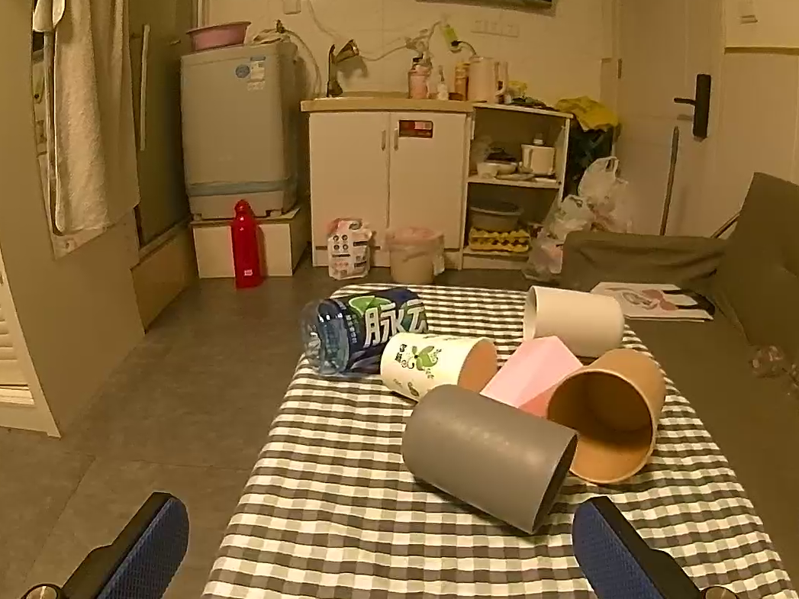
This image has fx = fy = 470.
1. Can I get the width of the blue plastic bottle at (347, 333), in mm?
77 millimeters
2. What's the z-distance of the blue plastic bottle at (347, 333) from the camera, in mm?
410 millimeters
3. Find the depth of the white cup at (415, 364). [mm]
372 millimeters
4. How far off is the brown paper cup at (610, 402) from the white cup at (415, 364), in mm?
172 millimeters
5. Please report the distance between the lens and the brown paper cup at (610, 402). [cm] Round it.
37 centimeters
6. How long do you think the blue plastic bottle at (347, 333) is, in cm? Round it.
12 centimeters
